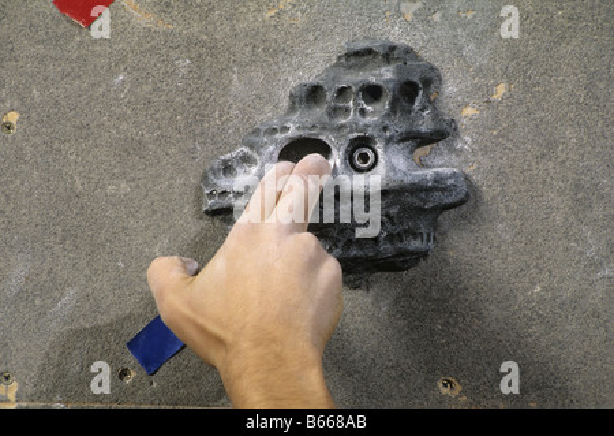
> In the real world, how wide is the blue tape marker near <154, 345>? I need it in metres. No need to be exact.
0.03m
> I'm wondering whether the grey climbing hold near <358, 142> is less wide than 0.4m.
a) Yes b) No
a
> Please give distance of the grey climbing hold near <358, 142> from the blue tape marker near <154, 345>.
a) 0.06m b) 0.20m c) 0.11m
b
